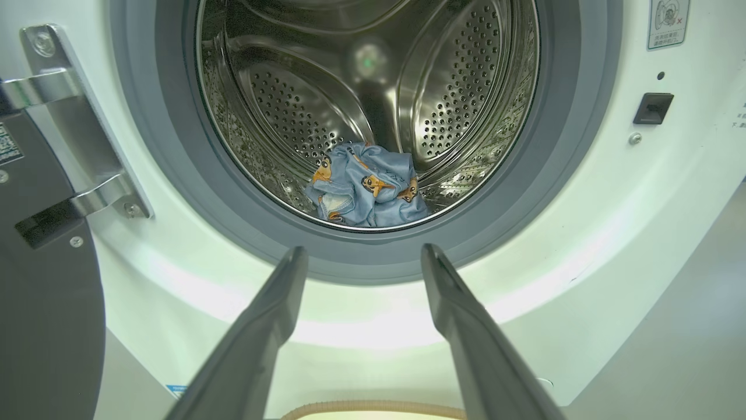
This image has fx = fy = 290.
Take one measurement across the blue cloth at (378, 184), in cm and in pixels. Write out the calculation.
Actual size ≈ 14.4 cm
Edges: (309, 184), (417, 184)
Size in pixels = 417 - 309 = 108 px
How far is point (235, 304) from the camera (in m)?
0.286
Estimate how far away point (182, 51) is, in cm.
20.6
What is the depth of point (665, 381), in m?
0.450
